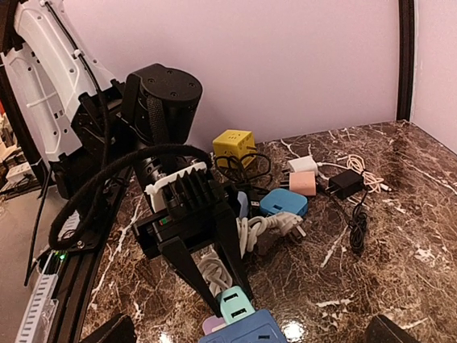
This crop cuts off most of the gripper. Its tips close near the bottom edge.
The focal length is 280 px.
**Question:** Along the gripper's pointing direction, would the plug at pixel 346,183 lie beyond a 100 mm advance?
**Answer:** Yes.

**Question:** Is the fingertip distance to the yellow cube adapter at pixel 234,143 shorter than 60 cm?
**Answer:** Yes.

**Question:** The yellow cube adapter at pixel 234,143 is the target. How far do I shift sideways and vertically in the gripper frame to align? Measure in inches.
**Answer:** left by 1.3 and down by 1.8

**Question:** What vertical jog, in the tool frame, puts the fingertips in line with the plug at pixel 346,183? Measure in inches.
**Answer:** down by 3.0

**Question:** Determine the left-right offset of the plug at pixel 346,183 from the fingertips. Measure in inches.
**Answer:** right by 5.9

